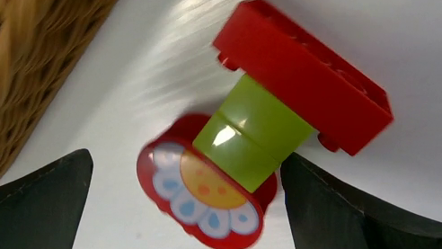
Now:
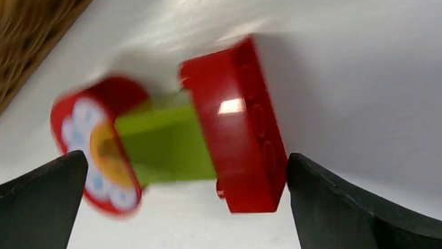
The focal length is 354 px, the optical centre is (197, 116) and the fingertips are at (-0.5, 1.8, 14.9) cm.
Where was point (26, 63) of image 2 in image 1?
[44, 93]
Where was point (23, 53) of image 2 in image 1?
[41, 83]
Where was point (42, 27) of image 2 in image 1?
[57, 55]
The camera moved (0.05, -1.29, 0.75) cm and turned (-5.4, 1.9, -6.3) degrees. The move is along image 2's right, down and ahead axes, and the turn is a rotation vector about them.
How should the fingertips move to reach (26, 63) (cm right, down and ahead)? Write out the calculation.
In image 1: (44, 93)
Lens distortion: small
Without the rotation = (44, 93) rotated by (5.4, -1.9, 6.3) degrees = (33, 41)
Shift in y = 41 - 63 = -22 px
Pixels from centre = 41 - 116 = -75 px
Depth = (focal length · move down - pixels from centre · move ahead) / shift = (354 · (-1.29) - (-75) · 0.75) / (-22) = (-456.66 - (-56.25)) / (-22) = -400.41 / (-22) = 18.2 cm
Right of the camera = (x - centre x) · depth / focal length = (26 - 197) · 18.2 / 354 = -8.8 cm
Down from the camera = (y - centre y) · depth / focal length = (63 - 116) · 18.2 / 354 = -2.7 cm
Offset = (right, down, depth) - fingertips = (-8.8, -2.7, 18.2) - (-0.5, 1.8, 14.9) = (-8.3, -4.5, 3.3) cm
Would the fingertips close on that exact spot? no
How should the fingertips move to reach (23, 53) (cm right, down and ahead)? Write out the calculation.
In image 1: (41, 83)
Lens distortion: small
Without the rotation = (41, 83) rotated by (5.4, -1.9, 6.3) degrees = (31, 30)
Shift in y = 30 - 53 = -23 px
Pixels from centre = 30 - 116 = -86 px
Depth = (focal length · move down - pixels from centre · move ahead) / shift = (354 · (-1.29) - (-86) · 0.75) / (-23) = (-456.66 - (-64.5)) / (-23) = -392.16 / (-23) = 17.1 cm
Right of the camera = (x - centre x) · depth / focal length = (23 - 197) · 17.1 / 354 = -8.4 cm
Down from the camera = (y - centre y) · depth / focal length = (53 - 116) · 17.1 / 354 = -3.0 cm
Offset = (right, down, depth) - fingertips = (-8.4, -3.0, 17.1) - (-0.5, 1.8, 14.9) = (-7.9, -4.8, 2.2) cm
Would the fingertips close on that exact spot? no
